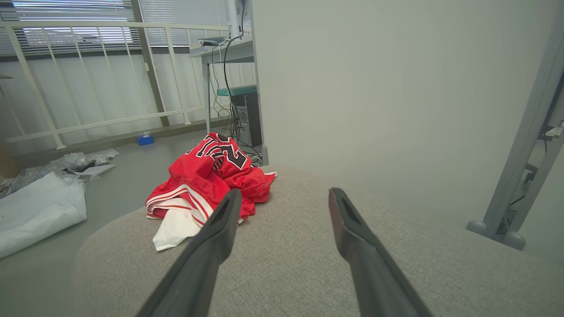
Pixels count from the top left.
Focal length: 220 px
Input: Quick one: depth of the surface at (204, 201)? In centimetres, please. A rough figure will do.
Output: 34 centimetres.
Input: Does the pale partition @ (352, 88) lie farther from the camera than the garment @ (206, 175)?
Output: Yes.
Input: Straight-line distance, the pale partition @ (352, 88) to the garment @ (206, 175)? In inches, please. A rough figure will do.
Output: 21 inches.
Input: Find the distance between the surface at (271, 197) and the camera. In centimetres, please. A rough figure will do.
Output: 43 centimetres.
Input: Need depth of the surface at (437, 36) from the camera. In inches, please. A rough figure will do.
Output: 19 inches.
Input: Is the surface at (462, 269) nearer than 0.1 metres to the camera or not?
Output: No.
